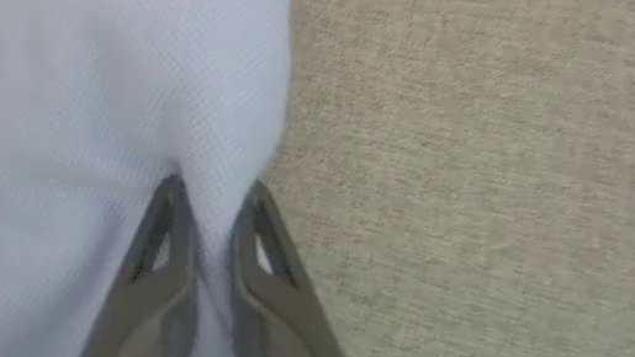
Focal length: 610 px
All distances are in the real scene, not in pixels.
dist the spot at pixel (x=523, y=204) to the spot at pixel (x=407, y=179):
1 in
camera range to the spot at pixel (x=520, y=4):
7 in
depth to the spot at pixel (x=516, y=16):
7 in
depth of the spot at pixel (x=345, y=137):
6 in
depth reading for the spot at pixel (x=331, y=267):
6 in
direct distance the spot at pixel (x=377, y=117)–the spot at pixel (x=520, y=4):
2 in
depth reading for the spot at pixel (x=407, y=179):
6 in
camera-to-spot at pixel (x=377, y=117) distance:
6 in
